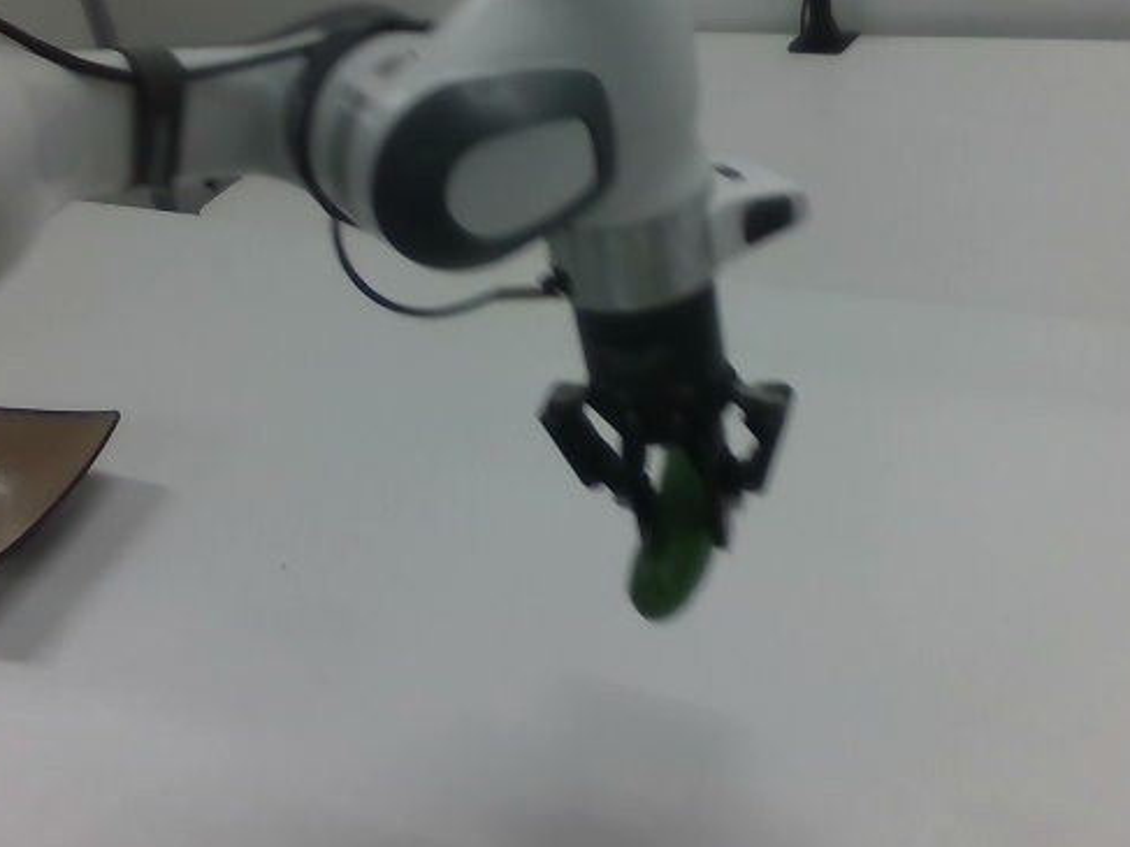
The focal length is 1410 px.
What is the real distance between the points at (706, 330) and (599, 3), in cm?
18.1
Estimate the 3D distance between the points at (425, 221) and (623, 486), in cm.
25.4
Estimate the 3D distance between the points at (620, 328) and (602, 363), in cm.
2.7
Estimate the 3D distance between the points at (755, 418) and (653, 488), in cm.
8.8
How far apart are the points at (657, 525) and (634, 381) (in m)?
0.129
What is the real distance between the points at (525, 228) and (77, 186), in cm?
19.5
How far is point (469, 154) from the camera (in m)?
0.575
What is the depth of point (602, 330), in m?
0.691
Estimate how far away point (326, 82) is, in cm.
62.9
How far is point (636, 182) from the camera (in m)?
0.640
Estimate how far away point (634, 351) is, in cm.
69.1
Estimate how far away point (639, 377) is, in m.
0.698
